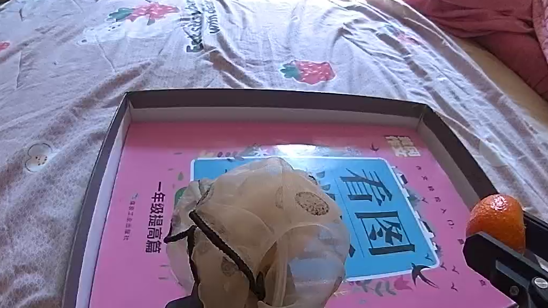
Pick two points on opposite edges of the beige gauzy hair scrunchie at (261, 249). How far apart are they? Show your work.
True size ~ 4.2 cm
Edges: (202, 307), (345, 271)
Size in the image = sqrt((345 - 202)**2 + (307 - 271)**2) = 147 px
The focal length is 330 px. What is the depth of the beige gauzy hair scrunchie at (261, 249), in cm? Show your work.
Depth = focal length * true size / size in the image = 330 * 4.2 / 147 = 9.4 cm
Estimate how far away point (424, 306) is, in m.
0.177
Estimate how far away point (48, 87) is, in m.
0.312
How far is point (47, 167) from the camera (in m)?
0.234
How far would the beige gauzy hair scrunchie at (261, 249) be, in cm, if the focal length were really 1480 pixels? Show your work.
Depth = focal length * true size / size in the image = 1480 * 4.2 / 147 = 42.3 cm
